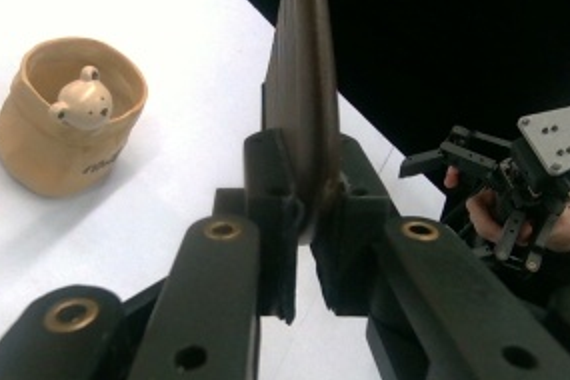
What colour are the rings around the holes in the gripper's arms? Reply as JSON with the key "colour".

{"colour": "gold"}

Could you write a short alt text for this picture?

Black gripper holding a brown object near a tan frog-decorated pot

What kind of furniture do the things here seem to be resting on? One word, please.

Table

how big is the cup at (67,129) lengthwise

11cm

